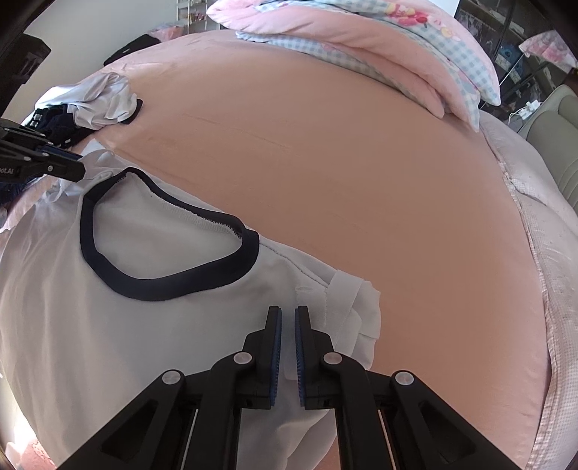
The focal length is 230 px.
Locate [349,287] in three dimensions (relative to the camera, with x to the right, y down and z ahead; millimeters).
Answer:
(37, 31, 134)

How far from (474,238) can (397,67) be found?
50.2 centimetres

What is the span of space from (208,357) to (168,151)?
0.224 meters

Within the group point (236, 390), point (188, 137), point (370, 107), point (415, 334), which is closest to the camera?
point (236, 390)

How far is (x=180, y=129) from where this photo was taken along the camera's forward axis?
0.844ft

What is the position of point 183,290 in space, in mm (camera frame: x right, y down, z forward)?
(-64, 33, 129)

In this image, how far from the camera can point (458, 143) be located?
15.29 inches

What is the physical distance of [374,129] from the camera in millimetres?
318

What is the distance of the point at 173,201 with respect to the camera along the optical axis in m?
0.170

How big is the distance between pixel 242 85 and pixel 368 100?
0.818ft

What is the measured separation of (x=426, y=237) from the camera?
0.207 meters

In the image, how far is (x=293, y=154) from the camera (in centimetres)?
24.6

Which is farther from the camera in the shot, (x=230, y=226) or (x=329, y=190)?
(x=329, y=190)

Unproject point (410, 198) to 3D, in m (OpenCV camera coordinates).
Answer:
(0.138, -0.044, 0.237)

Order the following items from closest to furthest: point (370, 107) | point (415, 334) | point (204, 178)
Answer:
point (415, 334), point (204, 178), point (370, 107)

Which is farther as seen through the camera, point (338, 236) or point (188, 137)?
point (188, 137)

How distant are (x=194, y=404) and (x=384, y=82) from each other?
0.747 meters

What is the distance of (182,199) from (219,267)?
8.0 centimetres

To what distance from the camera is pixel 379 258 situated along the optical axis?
0.606 feet

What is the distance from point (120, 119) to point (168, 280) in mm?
307

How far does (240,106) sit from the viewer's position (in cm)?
30.3

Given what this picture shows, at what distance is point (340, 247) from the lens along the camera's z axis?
0.608 feet

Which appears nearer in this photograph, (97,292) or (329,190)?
(97,292)
